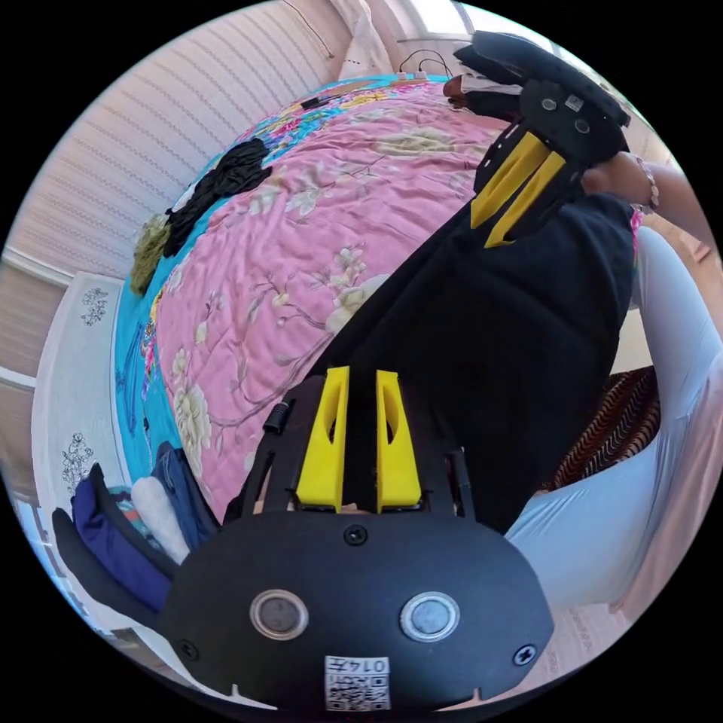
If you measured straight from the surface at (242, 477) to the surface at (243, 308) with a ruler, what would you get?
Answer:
29.0 cm.
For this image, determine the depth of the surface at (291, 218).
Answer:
35.9 cm.
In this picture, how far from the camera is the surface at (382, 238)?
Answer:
28.5 cm.
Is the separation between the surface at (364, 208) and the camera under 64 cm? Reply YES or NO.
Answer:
YES.
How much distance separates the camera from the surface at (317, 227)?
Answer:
33.0 cm.
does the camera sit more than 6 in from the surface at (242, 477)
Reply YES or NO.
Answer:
YES.
